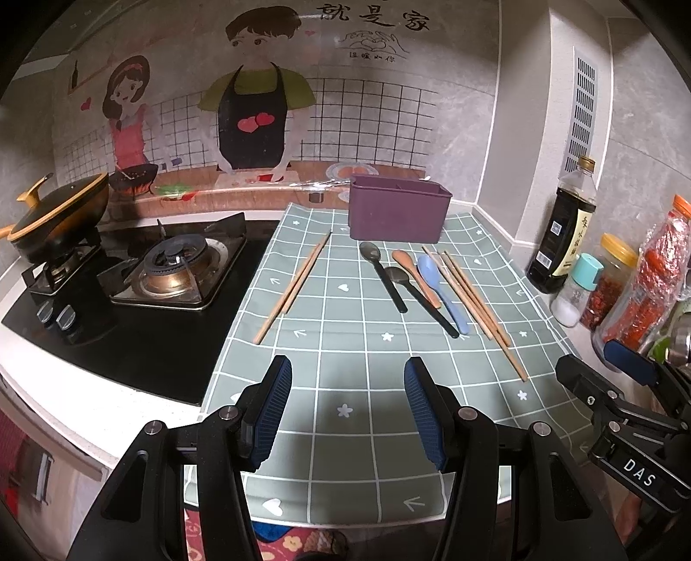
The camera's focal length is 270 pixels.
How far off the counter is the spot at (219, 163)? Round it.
Approx. 0.12 m
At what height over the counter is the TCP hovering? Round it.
Approx. 0.12 m
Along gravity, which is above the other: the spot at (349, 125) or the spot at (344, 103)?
The spot at (344, 103)
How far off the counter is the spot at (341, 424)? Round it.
Approx. 0.00 m
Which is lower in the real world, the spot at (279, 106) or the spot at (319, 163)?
The spot at (319, 163)
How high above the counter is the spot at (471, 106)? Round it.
Approx. 0.30 m
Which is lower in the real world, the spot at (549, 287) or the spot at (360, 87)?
The spot at (549, 287)
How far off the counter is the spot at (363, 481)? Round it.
Approx. 0.00 m
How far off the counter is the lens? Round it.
Approx. 0.22 m
